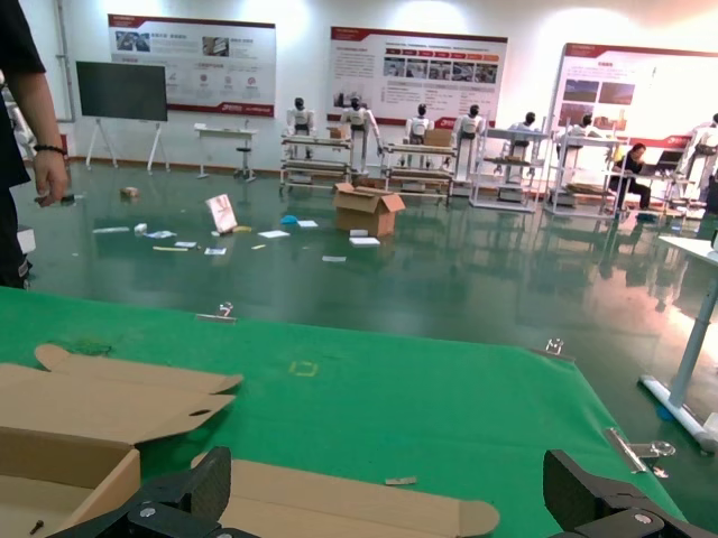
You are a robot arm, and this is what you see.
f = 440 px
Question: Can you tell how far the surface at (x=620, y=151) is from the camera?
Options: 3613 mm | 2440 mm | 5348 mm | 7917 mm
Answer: 5348 mm

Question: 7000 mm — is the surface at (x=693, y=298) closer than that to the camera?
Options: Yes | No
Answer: Yes

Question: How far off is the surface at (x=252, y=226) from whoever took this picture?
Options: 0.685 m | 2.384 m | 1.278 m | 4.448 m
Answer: 4.448 m

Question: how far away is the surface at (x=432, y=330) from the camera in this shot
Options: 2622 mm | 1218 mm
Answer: 2622 mm

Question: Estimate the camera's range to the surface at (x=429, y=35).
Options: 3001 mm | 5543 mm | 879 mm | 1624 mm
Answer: 5543 mm

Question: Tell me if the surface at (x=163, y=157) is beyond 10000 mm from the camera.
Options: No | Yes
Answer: No

